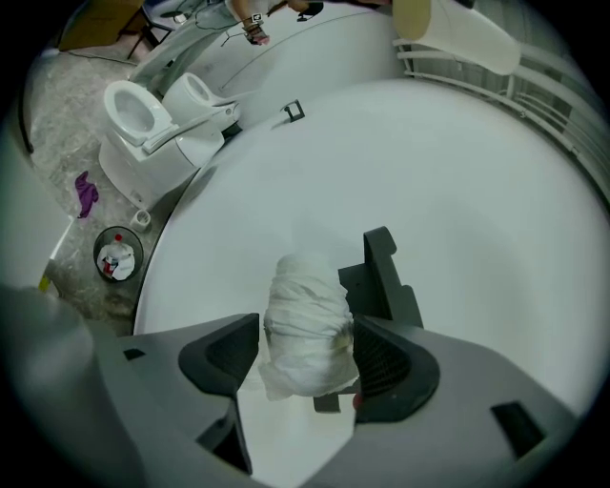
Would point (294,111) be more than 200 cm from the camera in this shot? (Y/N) N.
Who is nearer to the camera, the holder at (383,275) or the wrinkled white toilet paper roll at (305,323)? wrinkled white toilet paper roll
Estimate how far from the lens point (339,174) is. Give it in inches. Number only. 12.5
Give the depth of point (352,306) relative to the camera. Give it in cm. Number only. 18.1
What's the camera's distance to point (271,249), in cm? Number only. 28.8
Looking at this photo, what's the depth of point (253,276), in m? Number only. 0.273
